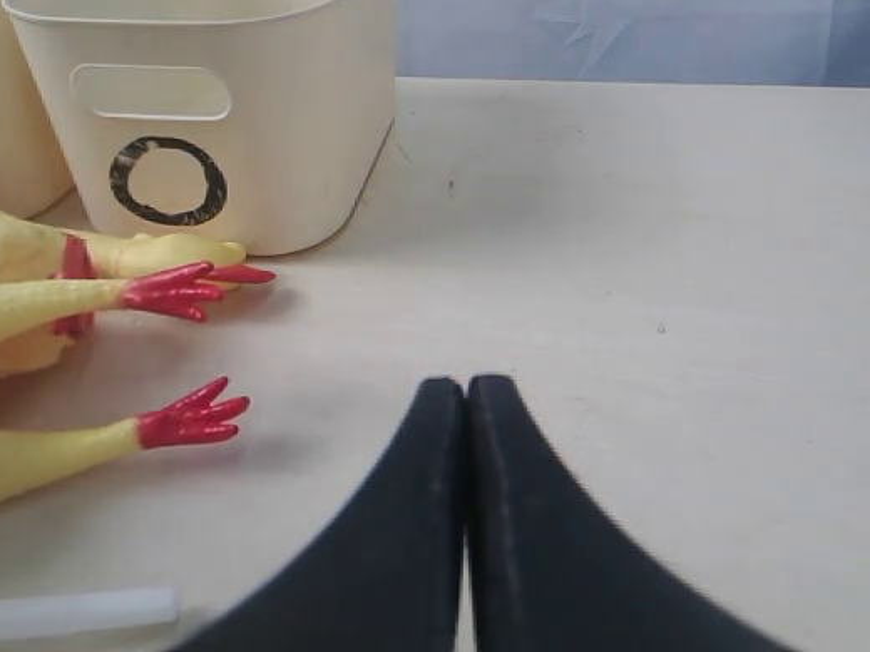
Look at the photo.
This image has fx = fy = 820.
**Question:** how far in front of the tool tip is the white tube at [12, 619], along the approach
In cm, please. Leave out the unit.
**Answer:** 11.4

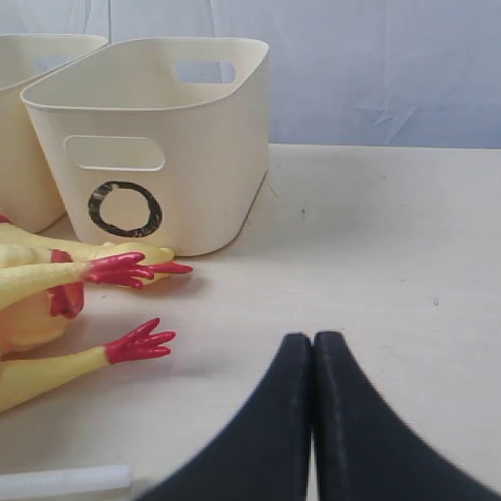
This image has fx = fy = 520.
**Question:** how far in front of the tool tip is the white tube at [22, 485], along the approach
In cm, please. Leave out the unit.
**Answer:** 11.3

